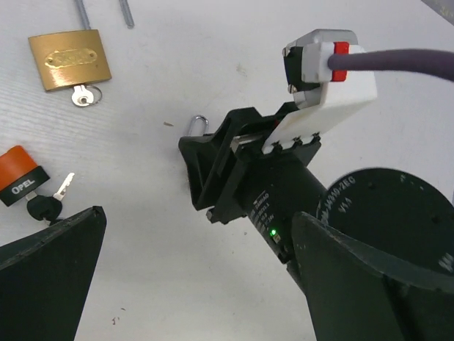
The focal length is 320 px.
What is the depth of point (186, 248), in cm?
40.6
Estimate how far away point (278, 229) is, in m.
0.201
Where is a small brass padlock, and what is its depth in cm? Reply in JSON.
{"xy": [68, 51], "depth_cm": 31.0}
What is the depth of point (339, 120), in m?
0.206
